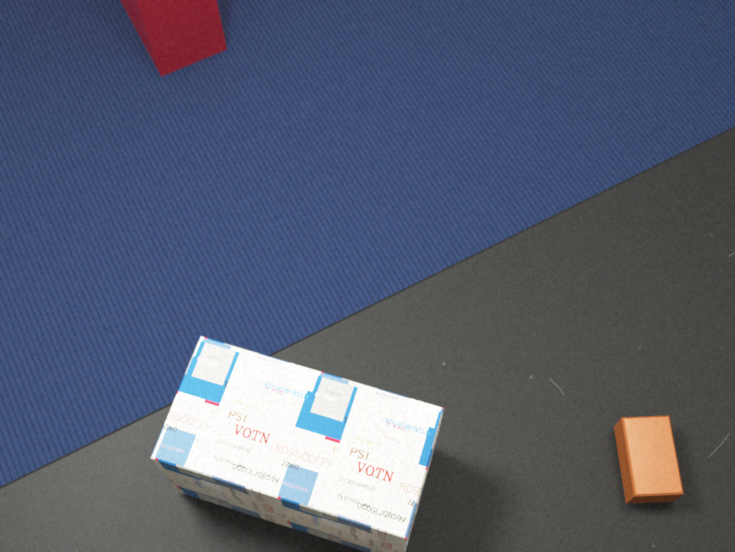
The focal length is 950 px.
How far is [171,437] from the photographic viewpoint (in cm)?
45.1

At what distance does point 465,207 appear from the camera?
1.48 metres

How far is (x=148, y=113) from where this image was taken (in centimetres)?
155.9

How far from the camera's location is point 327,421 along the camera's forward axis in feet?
1.49

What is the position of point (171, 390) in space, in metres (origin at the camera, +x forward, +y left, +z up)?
(1.357, 0.282, -0.164)

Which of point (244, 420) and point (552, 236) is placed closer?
point (244, 420)

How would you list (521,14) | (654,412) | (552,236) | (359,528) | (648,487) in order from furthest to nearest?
(521,14)
(552,236)
(654,412)
(648,487)
(359,528)

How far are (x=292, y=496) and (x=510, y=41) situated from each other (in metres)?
1.31

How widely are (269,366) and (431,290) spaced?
13.7 cm

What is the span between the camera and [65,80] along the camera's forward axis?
5.205ft

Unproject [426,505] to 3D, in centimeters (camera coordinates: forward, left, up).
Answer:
(51.3, -3.2, -12.4)

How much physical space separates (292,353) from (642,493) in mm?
207

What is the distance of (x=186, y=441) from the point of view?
45.0cm

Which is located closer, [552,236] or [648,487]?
[648,487]

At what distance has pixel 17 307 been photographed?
141.2 cm

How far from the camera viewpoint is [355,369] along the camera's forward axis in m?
0.55

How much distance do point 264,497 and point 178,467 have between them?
0.142 ft
